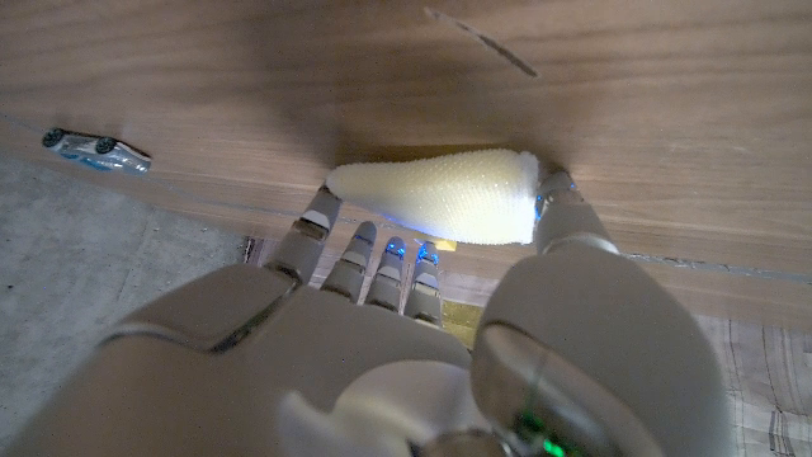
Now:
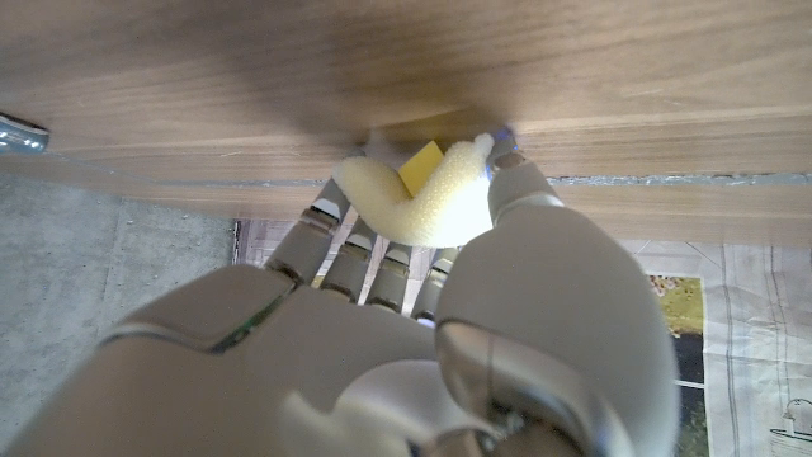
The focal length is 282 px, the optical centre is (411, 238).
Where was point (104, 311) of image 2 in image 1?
[117, 311]
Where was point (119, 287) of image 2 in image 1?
[135, 289]
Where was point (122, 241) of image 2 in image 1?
[146, 246]
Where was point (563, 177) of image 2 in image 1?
hidden
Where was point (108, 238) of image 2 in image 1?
[135, 241]
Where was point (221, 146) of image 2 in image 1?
[288, 187]
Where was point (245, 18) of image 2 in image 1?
[366, 134]
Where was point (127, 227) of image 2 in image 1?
[153, 234]
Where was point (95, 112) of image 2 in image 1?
[206, 155]
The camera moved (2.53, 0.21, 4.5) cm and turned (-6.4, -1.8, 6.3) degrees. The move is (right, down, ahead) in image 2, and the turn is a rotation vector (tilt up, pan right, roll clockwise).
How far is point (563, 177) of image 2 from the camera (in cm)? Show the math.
In image 1: hidden, so can't triangulate
Depth ~ 18.2 cm
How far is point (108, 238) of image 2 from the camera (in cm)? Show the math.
In image 1: (135, 241)
Lens distortion: small
Without the rotation = (135, 241) rotated by (6.4, 1.8, -6.3) degrees = (152, 239)
Disparity in x = 152 - 108 = 44 px
Pixels from centre = 152 - 411 = -259 px
Depth = (focal length * move right - pixels from centre * move ahead) / disparity = (282 * 2.53 - (-259) * 4.5) / 44 = (713.46 - (-1165.5)) / 44 = 1878.96 / 44 = 42.7 cm
